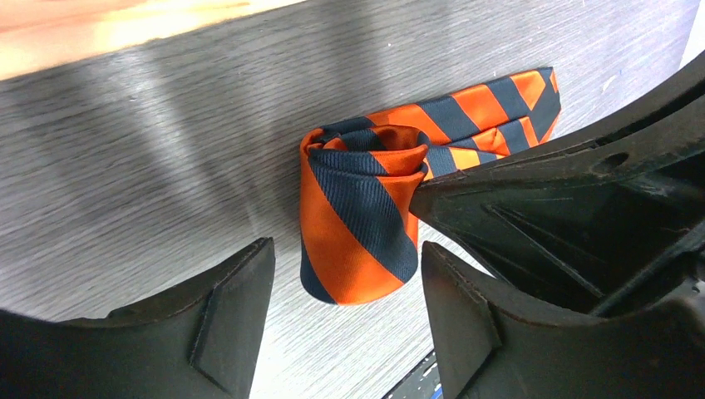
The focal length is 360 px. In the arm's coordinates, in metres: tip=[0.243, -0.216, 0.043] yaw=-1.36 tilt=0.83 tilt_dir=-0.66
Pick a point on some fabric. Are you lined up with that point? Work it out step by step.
Fabric: at (371, 155)
Going straight down, the gripper lands at: (346, 244)
Error right in the picture ≈ 0.005 m
Error up in the picture ≈ 0.038 m
Picture right, in the arm's axes = (cos(yaw), sin(yaw)) = (cos(-1.36), sin(-1.36)) = (0.209, -0.978)
Picture up, in the arm's axes = (-sin(yaw), cos(yaw)) = (0.978, 0.209)
Move = error right × picture right + error up × picture up = 0.005 × (0.209, -0.978) + 0.038 × (0.978, 0.209) = (0.038, 0.003) m
Target = tip + move = (0.243, -0.216) + (0.038, 0.003) = (0.281, -0.213) m
Distance to move = √(0.038² + 0.003²) = 0.038 m
Lined up (within 0.02 m)? 0.038 ≥ 0.02, so no
